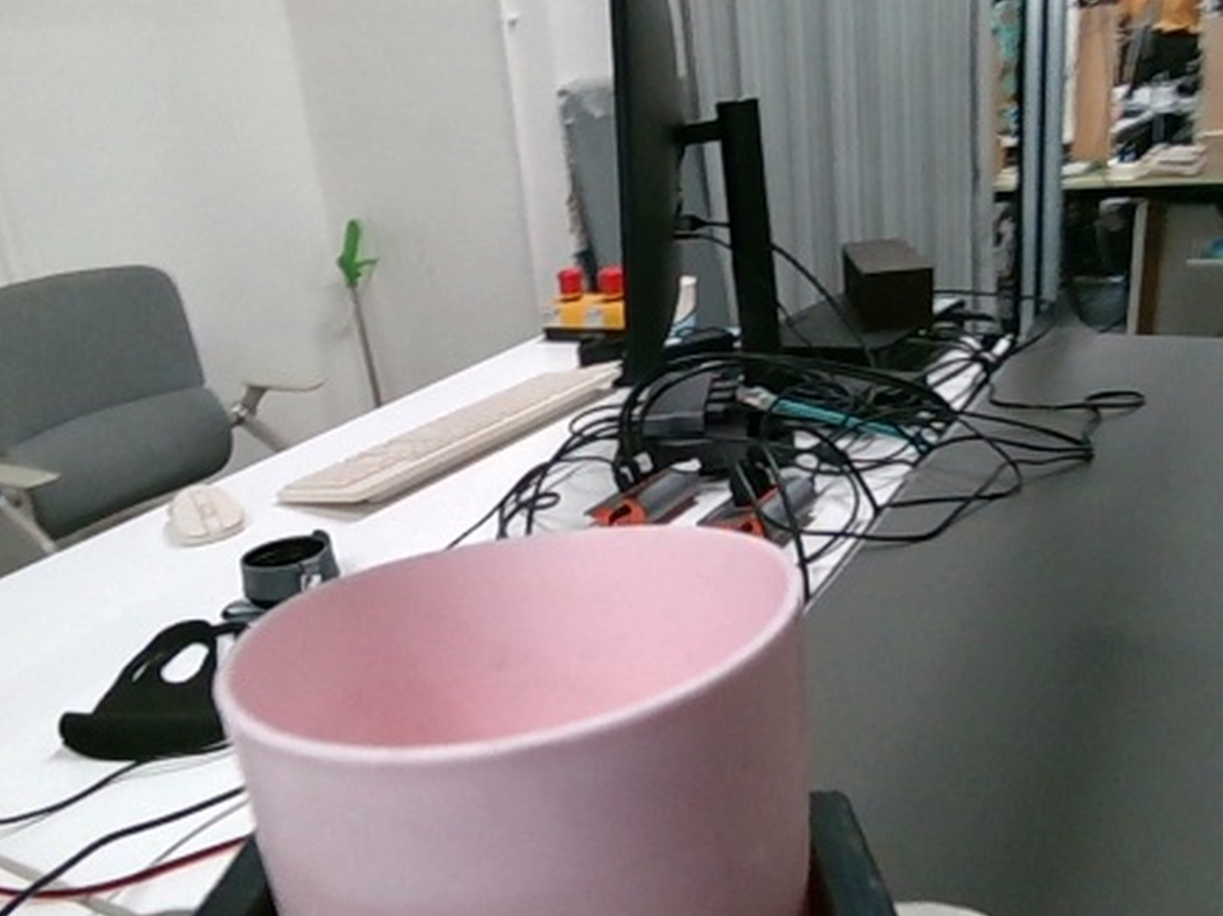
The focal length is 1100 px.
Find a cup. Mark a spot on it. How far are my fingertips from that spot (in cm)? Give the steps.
Where the fingertips would meet: at (569, 886), depth ≈ 16.4 cm
Cup: at (525, 756), depth ≈ 9.5 cm
Ahead = object depth - fingertip depth = 9.5 - 16.4 = -6.9 cm
Right of the fingertips ≈ 0.1 cm
Down from the fingertips ≈ -3.8 cm
Distance = √(ahead² + right² + down²) = √((-6.9)² + 0.1² + (-3.8)²) = 7.9 cm
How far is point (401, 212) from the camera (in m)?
2.55
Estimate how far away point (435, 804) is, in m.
0.10
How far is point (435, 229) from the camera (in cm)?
251.1
